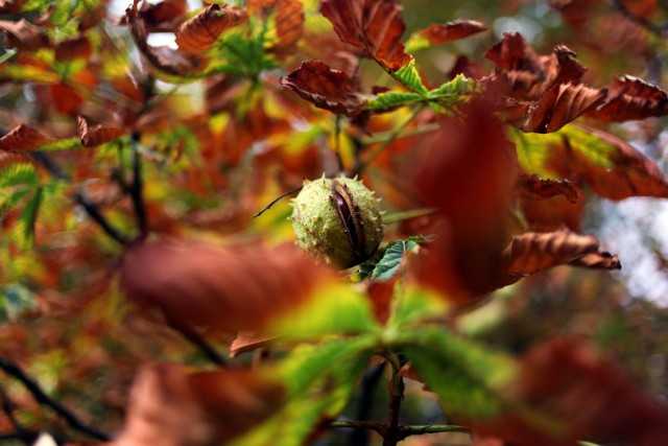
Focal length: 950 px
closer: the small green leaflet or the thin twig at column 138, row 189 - the small green leaflet
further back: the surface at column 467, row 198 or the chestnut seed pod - the chestnut seed pod
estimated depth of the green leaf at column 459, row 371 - 15 inches
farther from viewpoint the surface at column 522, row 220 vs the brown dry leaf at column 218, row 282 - the surface at column 522, row 220
